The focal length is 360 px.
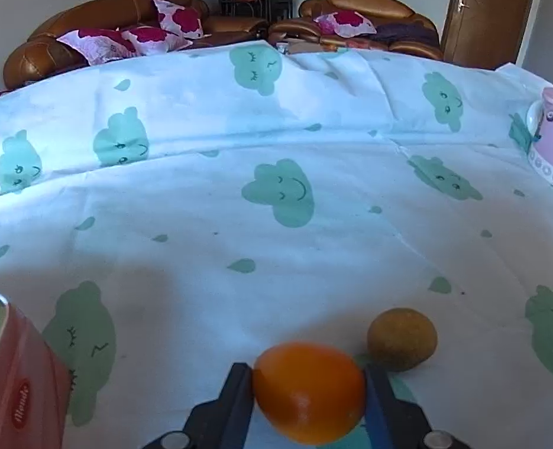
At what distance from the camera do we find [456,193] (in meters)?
0.24

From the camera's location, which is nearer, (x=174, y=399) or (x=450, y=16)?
(x=174, y=399)

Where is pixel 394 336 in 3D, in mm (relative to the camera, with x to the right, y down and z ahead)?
(44, 41, 124)

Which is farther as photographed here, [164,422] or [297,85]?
[297,85]

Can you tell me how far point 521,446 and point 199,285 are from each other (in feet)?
0.53

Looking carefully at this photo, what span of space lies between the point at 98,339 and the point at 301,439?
9.8 centimetres

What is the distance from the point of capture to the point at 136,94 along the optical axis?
259 millimetres

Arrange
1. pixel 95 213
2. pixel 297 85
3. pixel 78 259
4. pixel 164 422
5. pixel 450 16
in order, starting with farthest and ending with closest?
pixel 450 16 → pixel 297 85 → pixel 95 213 → pixel 78 259 → pixel 164 422

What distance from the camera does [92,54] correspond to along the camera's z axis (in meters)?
1.72

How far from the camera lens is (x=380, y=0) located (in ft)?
9.89

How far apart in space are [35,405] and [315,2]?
12.831 ft

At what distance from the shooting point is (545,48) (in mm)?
2585

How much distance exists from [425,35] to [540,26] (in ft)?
4.64

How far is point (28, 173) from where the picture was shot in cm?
24.0

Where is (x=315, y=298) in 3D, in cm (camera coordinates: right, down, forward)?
(1.8, 3.4, 16.3)

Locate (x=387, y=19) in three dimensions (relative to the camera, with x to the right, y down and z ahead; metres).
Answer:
(0.990, -2.015, 2.966)

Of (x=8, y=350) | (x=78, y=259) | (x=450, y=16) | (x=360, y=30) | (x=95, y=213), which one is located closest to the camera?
(x=8, y=350)

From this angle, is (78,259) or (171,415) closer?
(171,415)

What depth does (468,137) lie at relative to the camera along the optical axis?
0.31 m

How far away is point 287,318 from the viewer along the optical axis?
0.504ft

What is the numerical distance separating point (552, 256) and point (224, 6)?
12.959 feet

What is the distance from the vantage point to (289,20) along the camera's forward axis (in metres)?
2.99

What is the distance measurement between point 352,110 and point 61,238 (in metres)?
0.24
